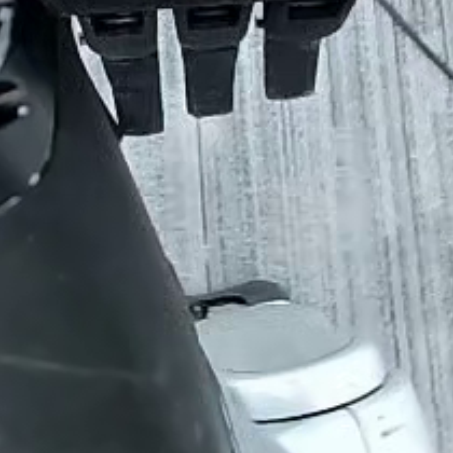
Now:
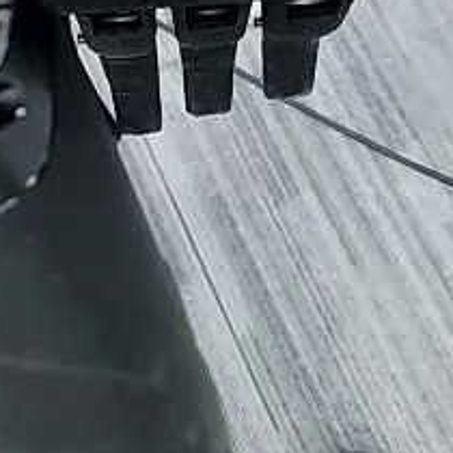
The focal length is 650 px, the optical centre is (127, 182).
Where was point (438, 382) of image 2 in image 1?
[362, 240]
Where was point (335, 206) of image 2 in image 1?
[337, 63]
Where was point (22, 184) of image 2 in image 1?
on the gripper
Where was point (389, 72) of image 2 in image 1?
out of view
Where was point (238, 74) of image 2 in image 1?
out of view
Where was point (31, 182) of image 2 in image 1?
on the gripper
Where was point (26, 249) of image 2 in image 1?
on the gripper
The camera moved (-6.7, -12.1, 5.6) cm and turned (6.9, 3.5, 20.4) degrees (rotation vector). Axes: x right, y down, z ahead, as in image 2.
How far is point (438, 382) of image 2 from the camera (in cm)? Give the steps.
Match in image 1: (362, 240)
Lens distortion: small
Without the rotation = (362, 240) rotated by (-6.9, -3.5, -20.4) degrees = (340, 238)
Disparity in y = 238 - 382 = -144 px
Pixels from centre = 238 - 182 = 56 px
Depth = (focal length × move down - pixels from centre × move ahead) / disparity = (650 × (-12.1) - 56 × 5.6) / (-144) = (-7865 - 313.6) / (-144) = -8178.6 / (-144) = 56.8 cm
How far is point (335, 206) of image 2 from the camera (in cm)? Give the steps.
Match in image 1: (337, 63)
Lens distortion: small
Without the rotation = (337, 63) rotated by (-6.9, -3.5, -20.4) degrees = (252, 86)
Disparity in y = 86 - 206 = -120 px
Pixels from centre = 86 - 182 = -96 px
Depth = (focal length × move down - pixels from centre × move ahead) / disparity = (650 × (-12.1) - (-96) × 5.6) / (-120) = (-7865 - (-537.6)) / (-120) = -7327.4 / (-120) = 61.1 cm
